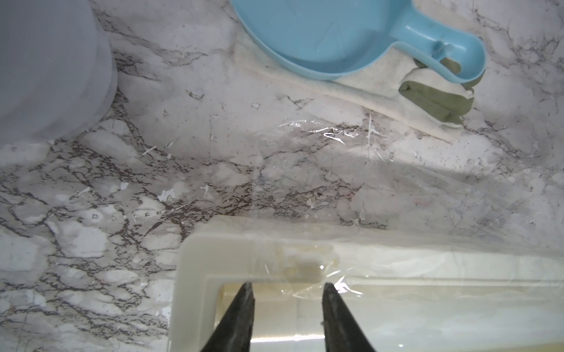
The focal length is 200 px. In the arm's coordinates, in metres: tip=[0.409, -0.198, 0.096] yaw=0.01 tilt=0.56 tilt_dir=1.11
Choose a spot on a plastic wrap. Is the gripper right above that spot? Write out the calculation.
Plastic wrap: pixel (355, 220)
Going straight down, the gripper lands at: (259, 243)
Error right in the image ≈ 0.095 m
Error up in the image ≈ 0.014 m
Image right, in the arm's axes = (cos(yaw), sin(yaw)) = (cos(0.01), sin(0.01)) = (1.000, 0.010)
Image up, in the arm's axes = (-sin(yaw), cos(yaw)) = (-0.010, 1.000)
Move = error right × image right + error up × image up = 0.095 × (1.000, 0.010) + 0.014 × (-0.010, 1.000) = (0.095, 0.015) m
New position = tip + move = (0.409, -0.198) + (0.095, 0.015) = (0.504, -0.183) m
Distance to move = √(0.095² + 0.015²) = 0.096 m
Lined up (within 0.02 m)? 0.096 ≥ 0.02, so no
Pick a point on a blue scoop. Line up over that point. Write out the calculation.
Blue scoop: pixel (324, 38)
Going straight down, the gripper lands at: (259, 243)
Error right in the image ≈ 0.055 m
Error up in the image ≈ 0.168 m
Image right, in the arm's axes = (cos(yaw), sin(yaw)) = (cos(0.01), sin(0.01)) = (1.000, 0.010)
Image up, in the arm's axes = (-sin(yaw), cos(yaw)) = (-0.010, 1.000)
Move = error right × image right + error up × image up = 0.055 × (1.000, 0.010) + 0.168 × (-0.010, 1.000) = (0.053, 0.169) m
New position = tip + move = (0.409, -0.198) + (0.053, 0.169) = (0.462, -0.029) m
Distance to move = √(0.053² + 0.169²) = 0.177 m
Lined up already (within 0.02 m)? 0.177 ≥ 0.02, so no
